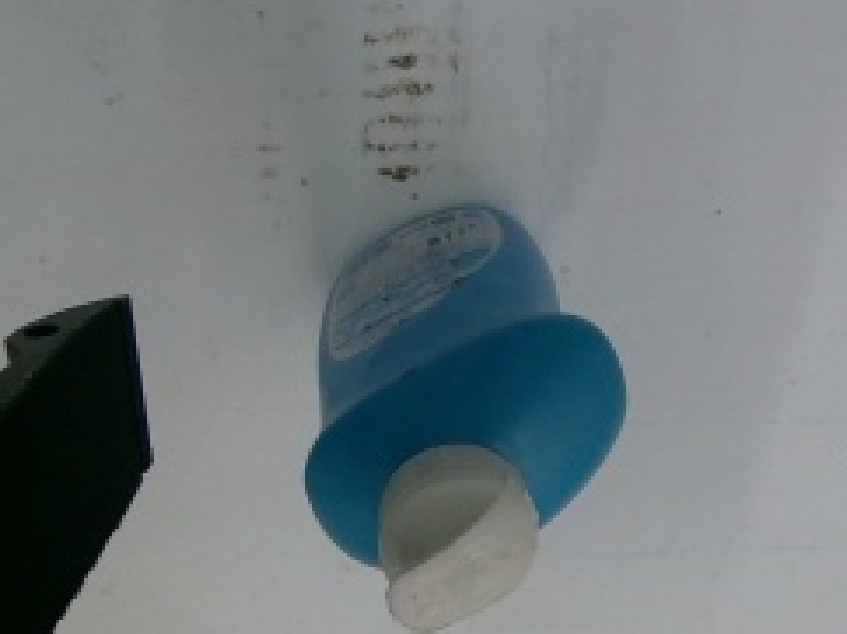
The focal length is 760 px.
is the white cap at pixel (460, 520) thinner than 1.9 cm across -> no
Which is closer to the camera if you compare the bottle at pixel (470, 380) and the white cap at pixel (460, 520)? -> the white cap
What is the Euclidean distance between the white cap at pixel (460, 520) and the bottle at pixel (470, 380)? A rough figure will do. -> 3 cm
